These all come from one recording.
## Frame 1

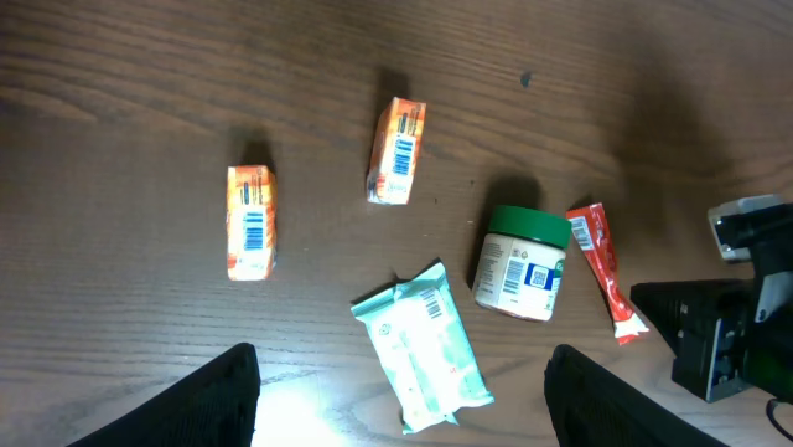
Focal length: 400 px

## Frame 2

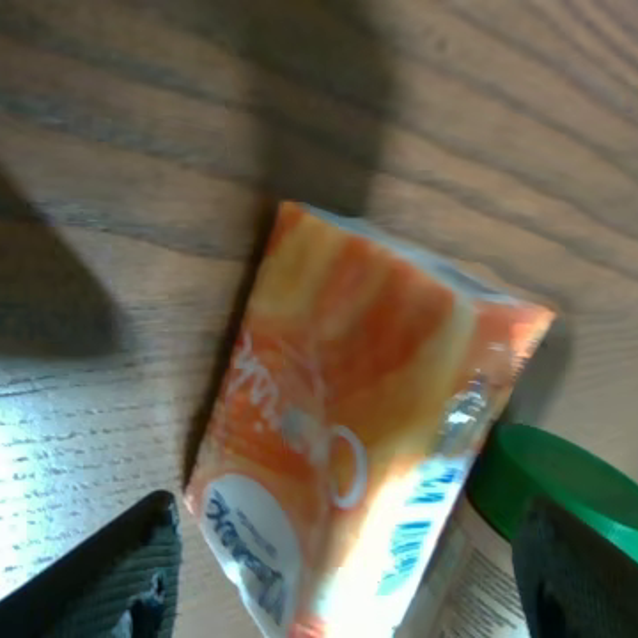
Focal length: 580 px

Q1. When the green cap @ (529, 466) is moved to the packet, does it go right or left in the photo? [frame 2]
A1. left

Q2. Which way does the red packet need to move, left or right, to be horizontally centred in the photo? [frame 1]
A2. left

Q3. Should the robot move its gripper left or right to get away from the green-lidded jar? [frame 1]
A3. left

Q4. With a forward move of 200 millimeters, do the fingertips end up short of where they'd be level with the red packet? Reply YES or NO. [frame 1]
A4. YES

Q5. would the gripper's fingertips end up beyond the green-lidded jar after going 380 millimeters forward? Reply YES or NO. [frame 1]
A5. YES

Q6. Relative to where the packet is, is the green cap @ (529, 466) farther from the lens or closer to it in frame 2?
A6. farther

